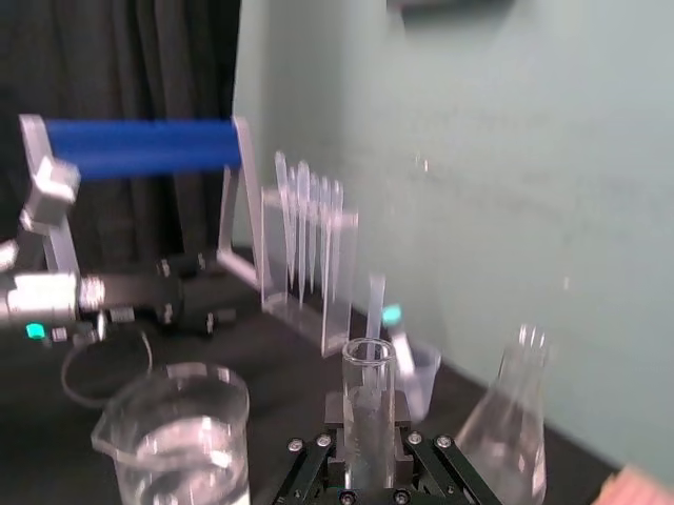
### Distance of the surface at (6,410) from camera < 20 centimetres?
no

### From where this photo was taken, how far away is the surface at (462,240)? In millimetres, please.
Close to 807 millimetres.

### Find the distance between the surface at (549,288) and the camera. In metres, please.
Its depth is about 0.698 metres.

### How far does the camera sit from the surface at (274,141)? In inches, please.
I'd say 48.7 inches.

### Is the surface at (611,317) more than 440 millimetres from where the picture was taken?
yes

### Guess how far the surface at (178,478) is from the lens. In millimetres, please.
The camera is 254 millimetres from the surface at (178,478).

